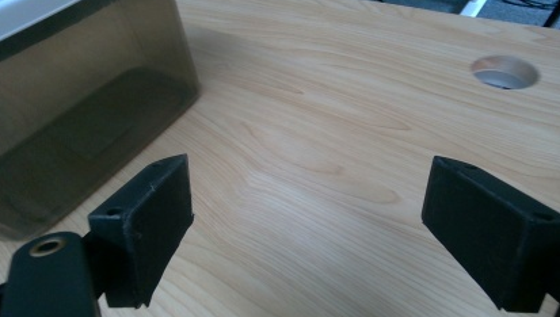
Query: Estimate the distance from the camera to the surface at <240, 30>. Tell me briefly.
Result: Its depth is about 36.4 centimetres.
Query: Judging from the image, how far is the surface at <262, 129> from the surface at <240, 30>? Tell me briefly.
Result: Somewhere around 18.0 centimetres.
Query: How far is the surface at <163, 126> from me, looking through this camera? Tell me briefly.
Result: 26.5 centimetres.
Query: From the camera's viewpoint, is the surface at <430, 145> closer in than the surface at <183, 86>? Reply YES or NO.
Result: YES
Query: What's the depth to the surface at <317, 129>? Tell me briefly.
Result: 24.0 centimetres or so.
Query: I'm wondering how far the surface at <430, 145> is from the surface at <317, 129>. Tell me briefly.
Result: Best guess: 8.4 centimetres.
Query: Measure the surface at <183, 86> to the surface at <486, 94>, straight line. Tell me briefly.
Result: It's about 25.7 centimetres.
